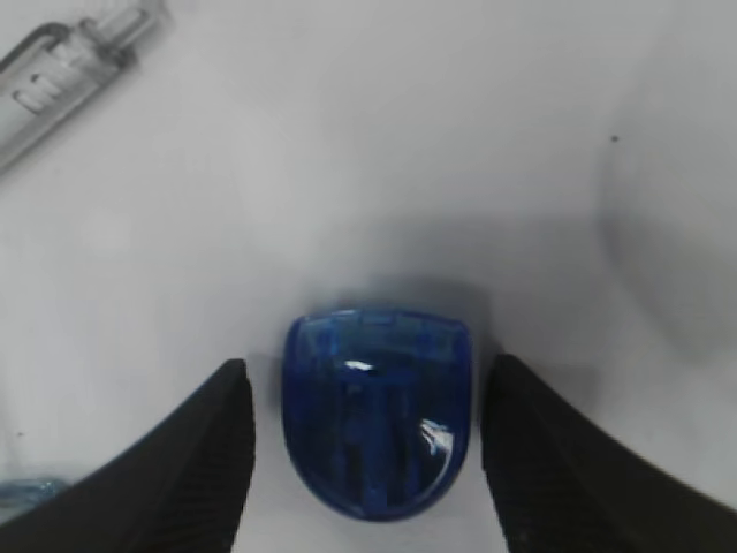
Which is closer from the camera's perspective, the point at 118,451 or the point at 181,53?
the point at 181,53

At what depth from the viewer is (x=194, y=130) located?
4.57 inches

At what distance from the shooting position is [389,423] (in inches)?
4.25

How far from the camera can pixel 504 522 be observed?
0.346 ft

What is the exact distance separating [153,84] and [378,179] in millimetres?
49

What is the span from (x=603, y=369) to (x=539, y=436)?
3.9cm

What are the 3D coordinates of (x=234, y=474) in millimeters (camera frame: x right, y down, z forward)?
(-25, 39, 102)

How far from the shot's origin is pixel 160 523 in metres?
0.069

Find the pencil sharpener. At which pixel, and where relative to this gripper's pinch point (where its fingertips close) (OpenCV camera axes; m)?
(378, 416), offset (0.003, 0.005, -0.013)

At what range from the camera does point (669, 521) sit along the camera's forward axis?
0.064 metres

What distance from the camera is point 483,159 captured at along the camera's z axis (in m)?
0.111

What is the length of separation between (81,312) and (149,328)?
16mm

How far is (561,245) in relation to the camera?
114 mm

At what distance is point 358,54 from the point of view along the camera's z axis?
0.359 feet

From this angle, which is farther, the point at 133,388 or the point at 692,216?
the point at 133,388

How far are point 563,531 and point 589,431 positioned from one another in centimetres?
1.6

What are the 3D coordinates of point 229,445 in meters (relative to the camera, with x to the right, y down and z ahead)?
(-0.025, 0.033, 0.100)
